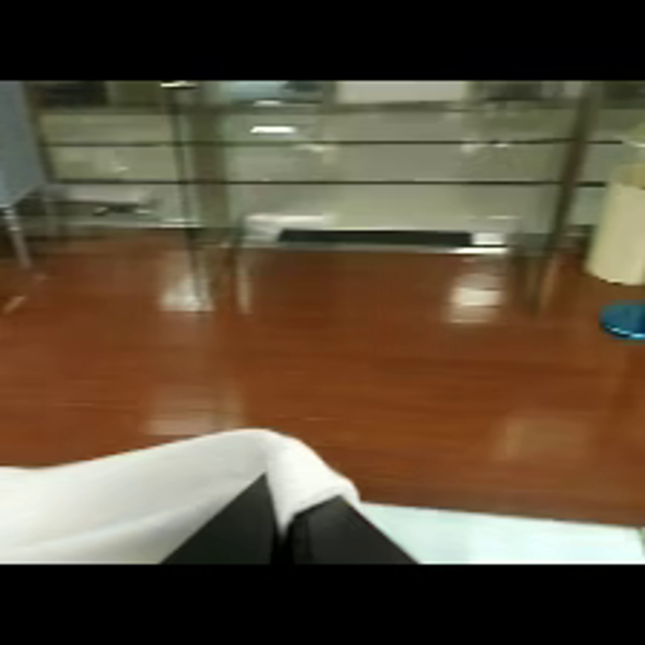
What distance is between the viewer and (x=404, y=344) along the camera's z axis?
6.572 ft

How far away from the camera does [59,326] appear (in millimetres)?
2178

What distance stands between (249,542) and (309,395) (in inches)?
65.95

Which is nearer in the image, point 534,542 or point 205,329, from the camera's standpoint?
point 534,542

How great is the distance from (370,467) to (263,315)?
0.774 metres

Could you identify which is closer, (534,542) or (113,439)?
(534,542)

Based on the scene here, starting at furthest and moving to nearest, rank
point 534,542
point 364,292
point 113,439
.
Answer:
point 364,292 → point 113,439 → point 534,542

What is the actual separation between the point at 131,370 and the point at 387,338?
2.563 ft

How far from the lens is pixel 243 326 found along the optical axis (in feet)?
6.984

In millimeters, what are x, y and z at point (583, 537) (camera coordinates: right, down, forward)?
(397, 233, 868)

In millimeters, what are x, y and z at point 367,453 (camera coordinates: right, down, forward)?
(214, 231, 1617)

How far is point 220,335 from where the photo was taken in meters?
2.091

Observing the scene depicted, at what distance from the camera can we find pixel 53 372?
1956mm

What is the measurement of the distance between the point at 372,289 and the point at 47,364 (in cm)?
109.4

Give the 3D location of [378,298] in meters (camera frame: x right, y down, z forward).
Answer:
(0.334, -0.208, 2.233)

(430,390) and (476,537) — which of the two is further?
(430,390)

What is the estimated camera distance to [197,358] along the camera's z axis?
1987 mm

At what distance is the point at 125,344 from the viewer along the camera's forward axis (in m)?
2.068

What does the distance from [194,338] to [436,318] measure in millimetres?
775

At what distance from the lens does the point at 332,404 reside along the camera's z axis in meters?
1.782

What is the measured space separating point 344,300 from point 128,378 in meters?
0.771

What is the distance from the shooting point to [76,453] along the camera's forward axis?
1654 millimetres

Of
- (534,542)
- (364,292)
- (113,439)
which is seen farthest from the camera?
(364,292)
